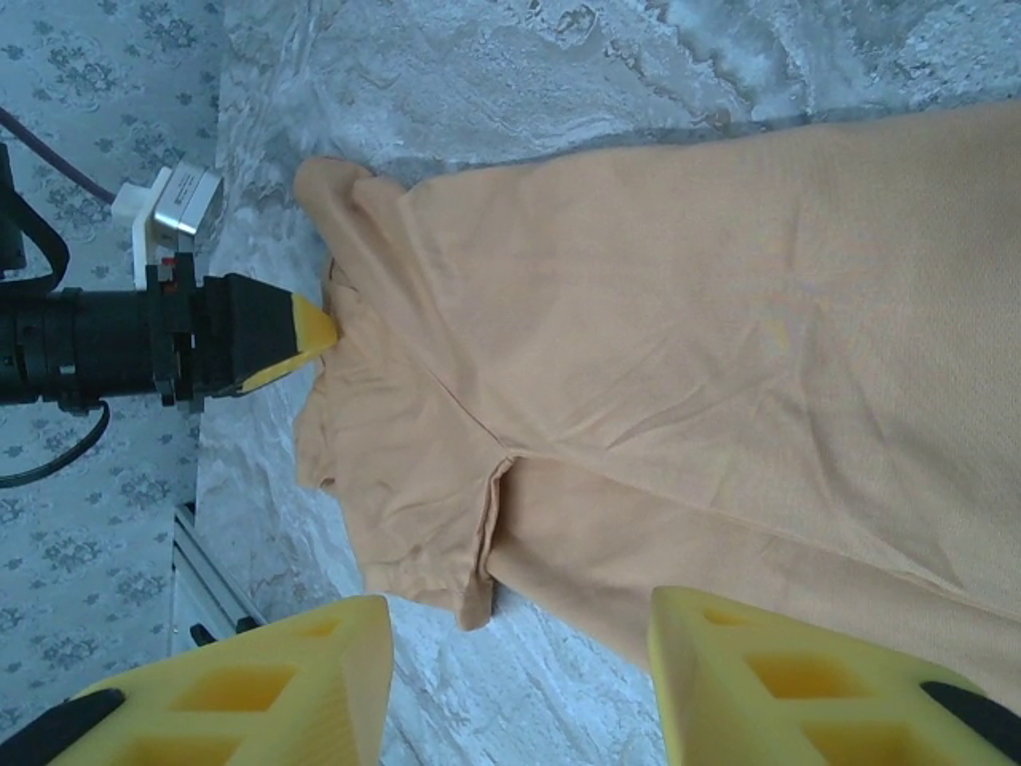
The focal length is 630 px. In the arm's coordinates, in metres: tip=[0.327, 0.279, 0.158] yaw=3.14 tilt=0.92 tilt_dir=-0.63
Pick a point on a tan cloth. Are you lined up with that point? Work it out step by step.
Tan cloth: at (750, 339)
Spot straight below the gripper: (851, 508)
Offset right in the picture ≈ -0.029 m
Offset up in the picture ≈ 0.055 m
Picture right, in the arm's axes = (cos(yaw), sin(yaw)) = (cos(3.14), sin(3.14)) = (-1.000, 0.002)
Picture up, in the arm's axes = (-sin(yaw), cos(yaw)) = (-0.002, -1.000)
Move = offset right × picture right + offset up × picture up = -0.029 × (-1.000, 0.002) + 0.055 × (-0.002, -1.000) = (0.029, -0.055) m
New position = tip + move = (0.327, 0.279) + (0.029, -0.055) = (0.356, 0.224) m
Distance to move = √(0.029² + (-0.055)²) = 0.062 m
Lined up (within 0.02 m)? 0.062 ≥ 0.02, so no
